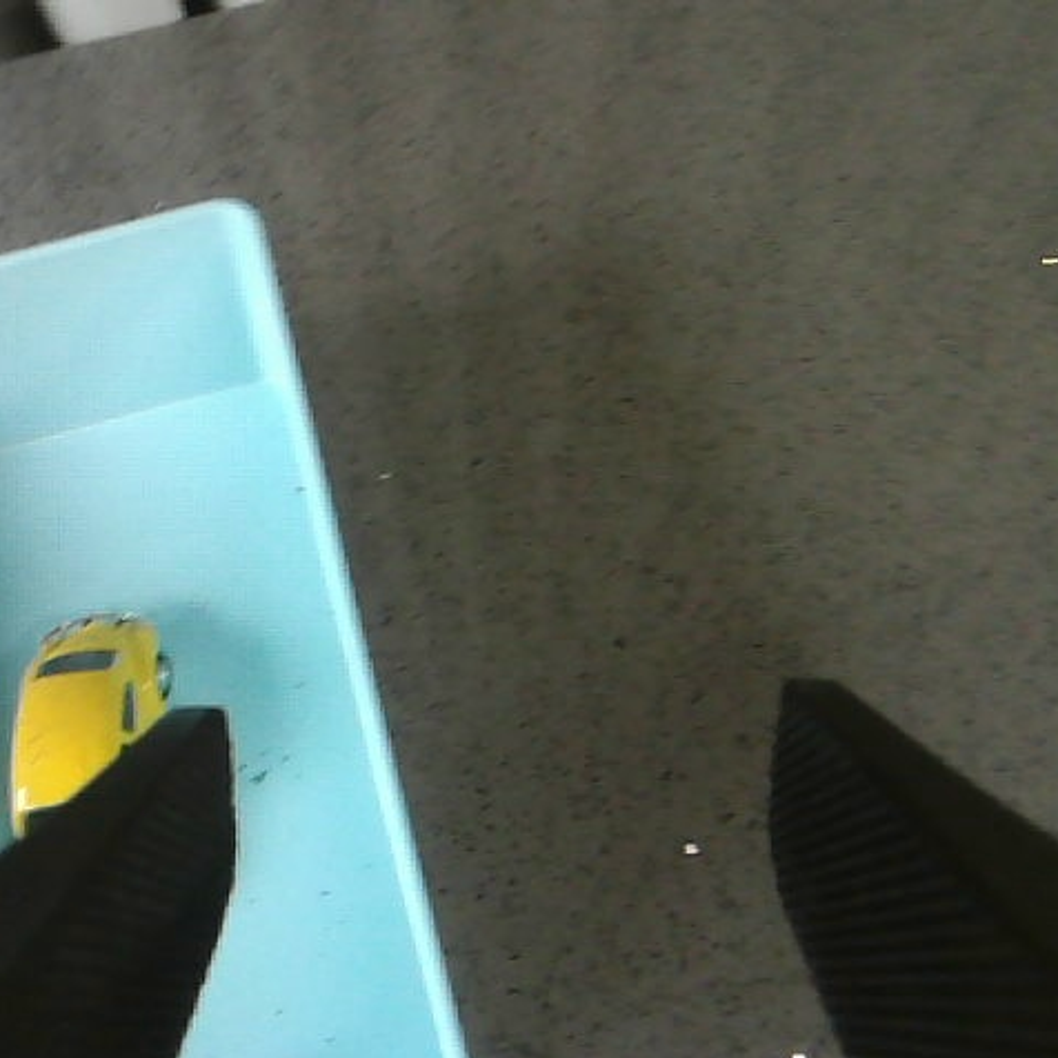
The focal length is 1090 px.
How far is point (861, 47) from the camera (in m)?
0.54
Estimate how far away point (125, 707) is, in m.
0.37
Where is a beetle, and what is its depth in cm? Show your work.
Location: (83, 712)
Endpoints: (11, 762), (157, 629)
Span in pixels = sqrt((157 - 11)**2 + (762 - 629)**2) = 197 px
Physical span ~ 6.5 cm
Depth = focal length * physical span / span in pixels = 1090 * 6.5 / 197 = 36.0 cm
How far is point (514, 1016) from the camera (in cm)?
36.3
